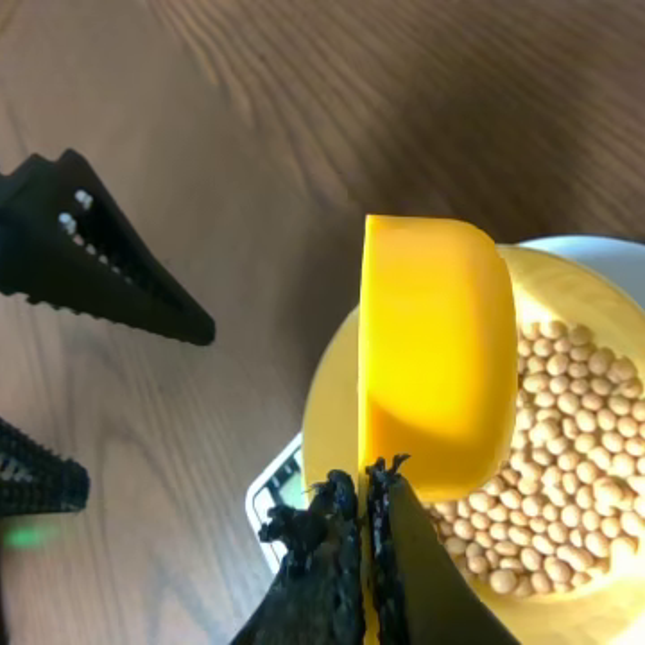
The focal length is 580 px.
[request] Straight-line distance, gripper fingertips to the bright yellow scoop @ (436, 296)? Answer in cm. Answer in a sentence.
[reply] From the end effector fingertips to the bright yellow scoop @ (436, 296) it is 4.8 centimetres.
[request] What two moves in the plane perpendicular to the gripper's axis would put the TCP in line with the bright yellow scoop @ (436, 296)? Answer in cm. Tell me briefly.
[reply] It's 1.8 centimetres right and 2.7 centimetres up.
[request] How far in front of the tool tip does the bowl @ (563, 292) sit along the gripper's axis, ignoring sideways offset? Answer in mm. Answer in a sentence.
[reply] Moving straight along its axis, the tool tip reaches the level of the bowl @ (563, 292) after 92 millimetres.
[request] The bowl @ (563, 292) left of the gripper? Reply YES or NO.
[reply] NO
